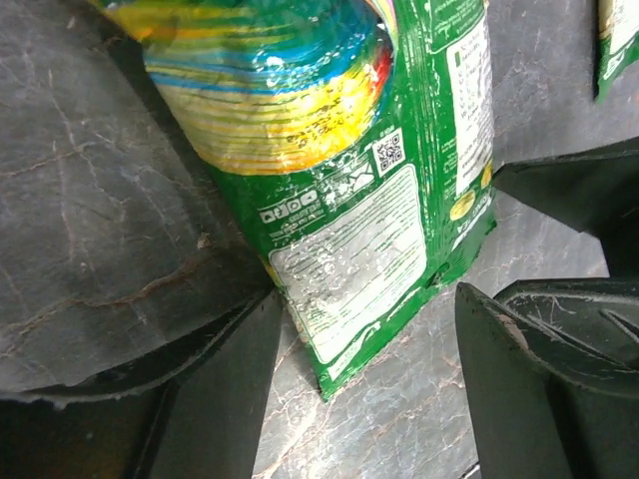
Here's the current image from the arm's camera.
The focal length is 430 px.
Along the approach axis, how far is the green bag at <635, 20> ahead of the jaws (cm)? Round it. 21 centimeters from the fingertips.
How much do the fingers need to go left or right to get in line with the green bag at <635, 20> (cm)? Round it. Something like 18 centimeters right.
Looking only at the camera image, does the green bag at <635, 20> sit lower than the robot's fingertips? No.
